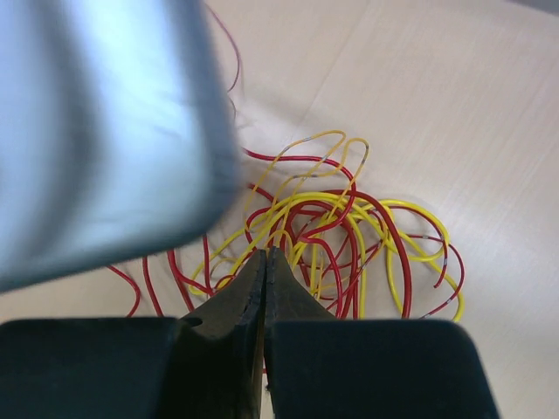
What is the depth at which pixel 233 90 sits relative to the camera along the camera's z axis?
0.769 ft

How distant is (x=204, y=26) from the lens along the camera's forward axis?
0.780 feet

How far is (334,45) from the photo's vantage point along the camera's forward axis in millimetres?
220

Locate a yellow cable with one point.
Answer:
(263, 219)

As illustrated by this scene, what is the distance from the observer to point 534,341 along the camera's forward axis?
0.199 m

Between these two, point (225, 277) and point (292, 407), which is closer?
point (292, 407)

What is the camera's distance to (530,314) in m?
0.199

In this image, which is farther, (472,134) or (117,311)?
(117,311)

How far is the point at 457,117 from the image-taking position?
20.6 cm

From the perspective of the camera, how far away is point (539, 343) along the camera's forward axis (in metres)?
0.198

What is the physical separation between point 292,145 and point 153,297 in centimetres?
14.6

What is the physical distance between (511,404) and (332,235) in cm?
14.5

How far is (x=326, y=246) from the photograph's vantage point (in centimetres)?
19.2

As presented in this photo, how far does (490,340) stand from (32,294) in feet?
1.080

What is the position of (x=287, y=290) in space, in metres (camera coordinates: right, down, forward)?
(0.002, 0.022, 0.096)

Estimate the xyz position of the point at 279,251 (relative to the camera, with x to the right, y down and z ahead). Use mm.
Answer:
(-1, 16, 138)

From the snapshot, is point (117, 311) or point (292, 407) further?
point (117, 311)

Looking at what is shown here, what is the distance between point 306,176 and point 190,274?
10.6 centimetres
